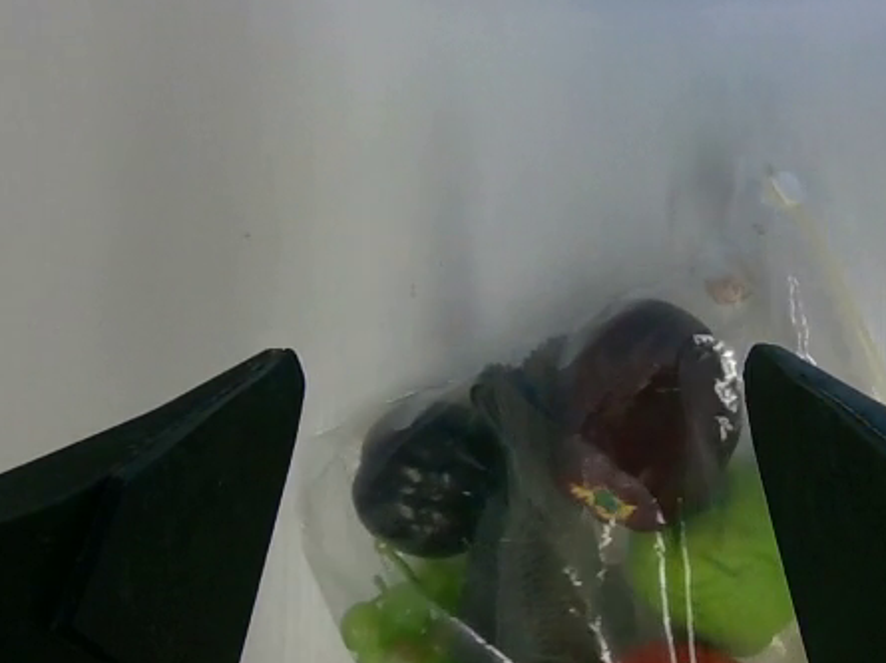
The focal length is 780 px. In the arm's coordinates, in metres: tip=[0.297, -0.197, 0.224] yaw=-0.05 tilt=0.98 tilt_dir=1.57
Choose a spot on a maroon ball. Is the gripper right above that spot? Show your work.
Maroon ball: at (650, 387)
Where the gripper would land: (552, 359)
Gap right in the image ≈ 0.036 m
Gap up in the image ≈ -0.009 m
Image right, in the arm's axes = (cos(yaw), sin(yaw)) = (cos(-0.05), sin(-0.05)) = (0.999, -0.050)
Image up, in the arm's axes = (-sin(yaw), cos(yaw)) = (0.050, 0.999)
Move = gap right * image right + gap up * image up = 0.036 * (0.999, -0.050) + (-0.009) * (0.050, 0.999) = (0.036, -0.011) m
Goal = tip + move = (0.297, -0.197) + (0.036, -0.011) = (0.333, -0.208) m
Length of the move = sqrt(0.036^2 + (-0.011)^2) = 0.038 m
Lined up (within 0.02 m)? 0.038 >= 0.02, so no
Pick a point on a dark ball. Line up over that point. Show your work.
Dark ball: at (427, 476)
Where the gripper would land: (552, 359)
Gap right in the image ≈ -0.050 m
Gap up in the image ≈ -0.046 m
Image right, in the arm's axes = (cos(yaw), sin(yaw)) = (cos(-0.05), sin(-0.05)) = (0.999, -0.050)
Image up, in the arm's axes = (-sin(yaw), cos(yaw)) = (0.050, 0.999)
Move = gap right * image right + gap up * image up = -0.050 * (0.999, -0.050) + (-0.046) * (0.050, 0.999) = (-0.052, -0.043) m
Goal = tip + move = (0.297, -0.197) + (-0.052, -0.043) = (0.245, -0.240) m
Length of the move = sqrt((-0.052)^2 + (-0.043)^2) = 0.067 m
Lined up before the move (within 0.02 m)? 0.067 >= 0.02, so no
